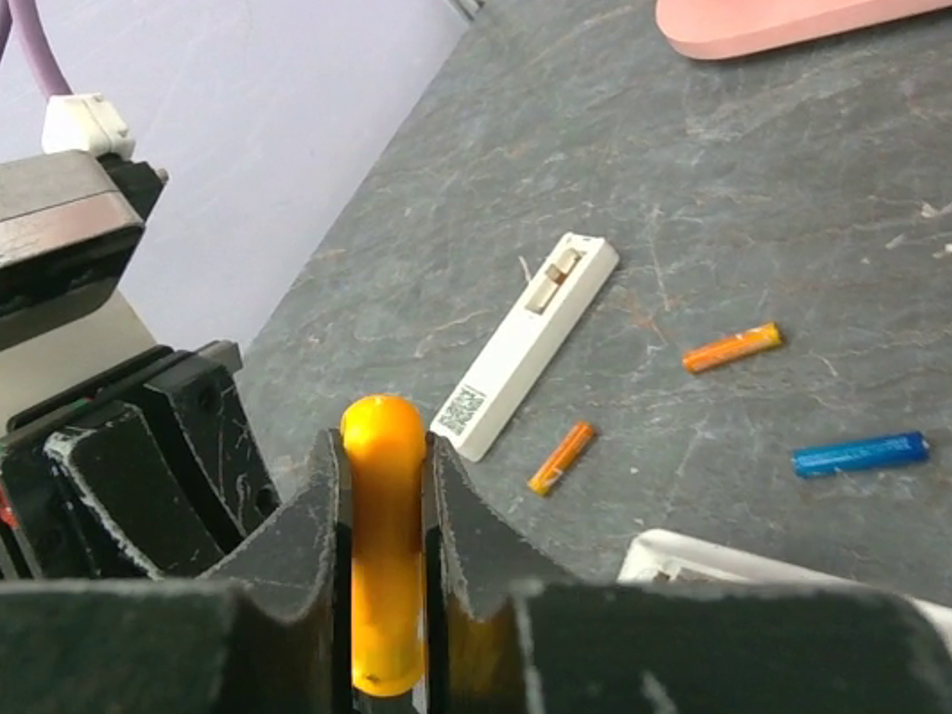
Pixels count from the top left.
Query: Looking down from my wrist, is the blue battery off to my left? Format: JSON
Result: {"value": false}
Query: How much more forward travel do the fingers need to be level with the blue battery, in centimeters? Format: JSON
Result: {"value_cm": 4.7}
